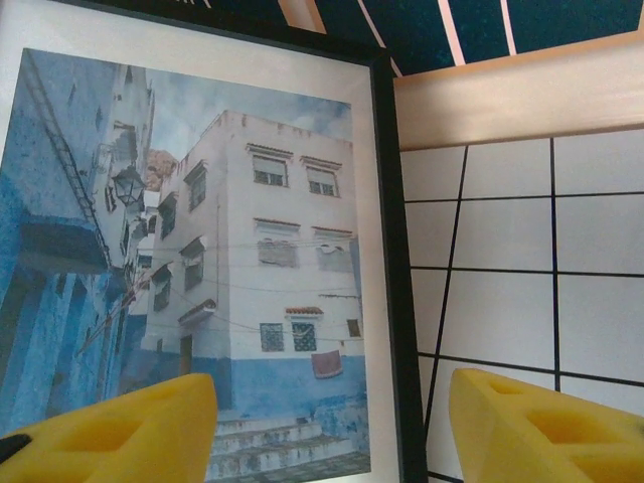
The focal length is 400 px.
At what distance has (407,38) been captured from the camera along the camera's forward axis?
447mm

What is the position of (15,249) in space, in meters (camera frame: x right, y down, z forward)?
(-0.176, 0.002, 0.226)

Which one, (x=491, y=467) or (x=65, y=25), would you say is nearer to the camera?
(x=491, y=467)

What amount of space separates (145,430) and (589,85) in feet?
1.73

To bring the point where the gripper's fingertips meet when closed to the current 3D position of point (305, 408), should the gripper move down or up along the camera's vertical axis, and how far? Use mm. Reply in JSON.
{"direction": "down", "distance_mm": 67}

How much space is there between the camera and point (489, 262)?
41.5 cm

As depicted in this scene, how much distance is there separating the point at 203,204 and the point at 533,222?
13.55 inches

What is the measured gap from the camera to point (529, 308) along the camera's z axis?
1.214ft

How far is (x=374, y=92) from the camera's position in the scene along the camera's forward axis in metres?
0.32

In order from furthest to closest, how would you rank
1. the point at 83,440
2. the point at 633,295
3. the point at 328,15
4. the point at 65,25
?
the point at 328,15 → the point at 633,295 → the point at 65,25 → the point at 83,440

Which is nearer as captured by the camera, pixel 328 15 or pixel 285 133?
pixel 285 133

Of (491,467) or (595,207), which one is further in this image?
(595,207)

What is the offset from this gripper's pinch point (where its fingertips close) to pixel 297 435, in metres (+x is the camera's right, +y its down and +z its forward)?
(-0.017, 0.082, 0.150)

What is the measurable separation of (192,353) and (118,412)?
6.92 inches

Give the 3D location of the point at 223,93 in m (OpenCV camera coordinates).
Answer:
(-0.071, -0.111, 0.287)

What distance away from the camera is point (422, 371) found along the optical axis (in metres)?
0.37

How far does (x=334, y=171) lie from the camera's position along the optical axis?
0.969ft

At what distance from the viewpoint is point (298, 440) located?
0.24 metres

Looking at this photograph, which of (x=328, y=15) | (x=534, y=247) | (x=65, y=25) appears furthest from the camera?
(x=328, y=15)

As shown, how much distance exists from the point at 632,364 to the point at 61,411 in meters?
0.40

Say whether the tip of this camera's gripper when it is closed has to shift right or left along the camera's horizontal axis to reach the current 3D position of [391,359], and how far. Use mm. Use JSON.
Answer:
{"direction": "right", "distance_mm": 46}

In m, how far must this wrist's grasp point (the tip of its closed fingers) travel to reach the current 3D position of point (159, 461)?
0.04

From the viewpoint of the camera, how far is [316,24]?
18.30 inches

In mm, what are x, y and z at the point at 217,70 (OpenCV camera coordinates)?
(-76, -128, 290)

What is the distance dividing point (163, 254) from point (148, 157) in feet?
0.22

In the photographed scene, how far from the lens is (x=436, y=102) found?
1.636 ft

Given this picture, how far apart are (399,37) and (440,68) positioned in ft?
0.20
